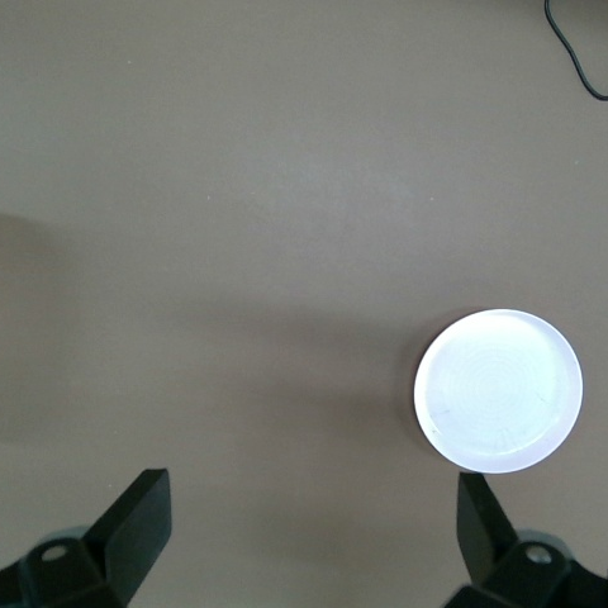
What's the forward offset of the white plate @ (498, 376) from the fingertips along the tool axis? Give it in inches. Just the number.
14.8
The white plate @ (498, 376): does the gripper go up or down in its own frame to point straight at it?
down
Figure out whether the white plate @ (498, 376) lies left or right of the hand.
right
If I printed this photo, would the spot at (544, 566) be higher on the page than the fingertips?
no
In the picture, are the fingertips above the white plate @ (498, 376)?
no
